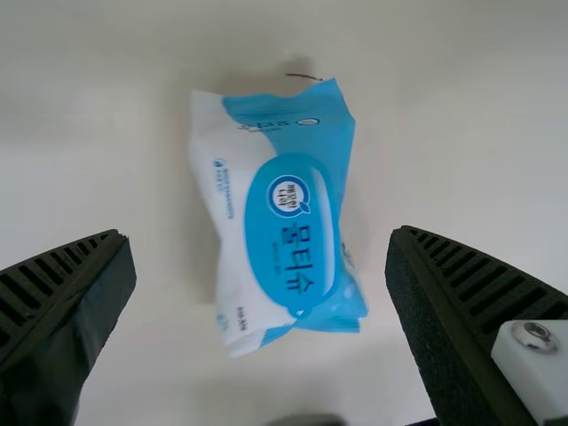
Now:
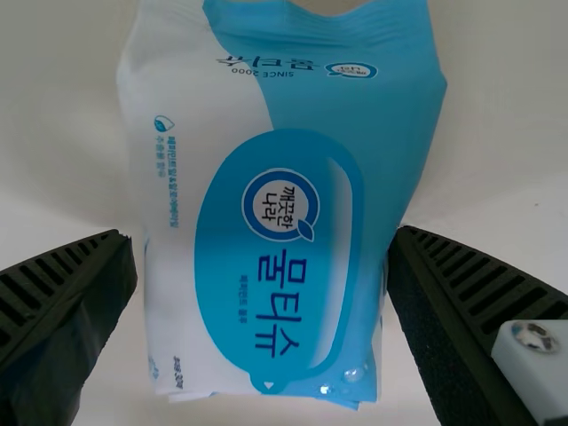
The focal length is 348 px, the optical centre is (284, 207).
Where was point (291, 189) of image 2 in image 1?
[292, 185]
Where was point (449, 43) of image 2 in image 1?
[351, 96]
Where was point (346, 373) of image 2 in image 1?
[345, 292]
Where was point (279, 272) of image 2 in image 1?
[294, 236]
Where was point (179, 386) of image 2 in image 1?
[243, 329]
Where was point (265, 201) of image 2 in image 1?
[279, 194]
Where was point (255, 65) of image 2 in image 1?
[260, 127]
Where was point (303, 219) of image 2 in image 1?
[302, 201]
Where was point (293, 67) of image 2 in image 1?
[279, 124]
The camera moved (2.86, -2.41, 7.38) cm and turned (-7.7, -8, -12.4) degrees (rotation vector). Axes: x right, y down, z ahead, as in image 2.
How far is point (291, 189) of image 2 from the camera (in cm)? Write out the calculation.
Same point in image 1: (292, 185)
Lens distortion: small
Without the rotation = (292, 185) rotated by (7.7, 8, 12.4) degrees = (351, 145)
Shift in x = 351 − 291 = 60 px
Pixels from centre = 351 − 284 = 67 px
Depth = (focal length × move right − pixels from centre × move ahead) / shift = (348 × 2.86 − 67 × 7.38) / 60 = (995.28 − 494.46) / 60 = 500.82 / 60 = 8.3 cm
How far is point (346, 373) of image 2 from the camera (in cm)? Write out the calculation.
Same point in image 1: (345, 292)
Lens distortion: small
Without the rotation = (345, 292) rotated by (7.7, 8, 12.4) degrees = (379, 262)
Shift in y = 262 − 373 = -111 px
Pixels from centre = 262 − 207 = 55 px
Depth = (focal length × move down − pixels from centre × move ahead) / shift = (348 × (-2.41) − 55 × 7.38) / (-111) = (-838.68 − 405.9) / (-111) = -1244.58 / (-111) = 11.2 cm
